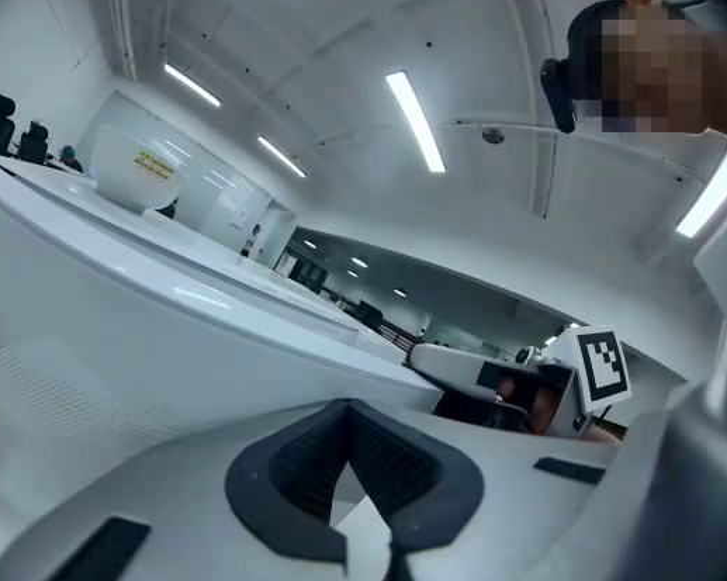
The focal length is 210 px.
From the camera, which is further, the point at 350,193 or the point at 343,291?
the point at 343,291

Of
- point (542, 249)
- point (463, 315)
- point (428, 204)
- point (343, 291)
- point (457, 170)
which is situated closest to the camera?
point (542, 249)

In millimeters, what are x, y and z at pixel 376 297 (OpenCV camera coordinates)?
(324, 178, 5407)

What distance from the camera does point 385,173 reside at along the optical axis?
161.42 inches

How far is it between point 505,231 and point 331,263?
4178 mm

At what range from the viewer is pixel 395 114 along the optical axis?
8.898ft

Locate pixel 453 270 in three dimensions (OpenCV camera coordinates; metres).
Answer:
(1.356, -0.301, 3.104)

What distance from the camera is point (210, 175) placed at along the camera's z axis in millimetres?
3697

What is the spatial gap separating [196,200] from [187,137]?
55.60 inches

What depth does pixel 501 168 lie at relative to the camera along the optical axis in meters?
2.539

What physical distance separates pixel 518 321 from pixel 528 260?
275.6 cm

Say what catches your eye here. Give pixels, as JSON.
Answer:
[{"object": "door", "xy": [108, 350]}]

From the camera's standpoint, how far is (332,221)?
15.589 feet

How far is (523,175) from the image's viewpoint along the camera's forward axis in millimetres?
2393

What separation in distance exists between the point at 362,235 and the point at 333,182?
2.248m

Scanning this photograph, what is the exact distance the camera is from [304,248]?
5.583 m

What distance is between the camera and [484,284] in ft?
9.453

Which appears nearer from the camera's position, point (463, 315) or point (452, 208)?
point (452, 208)
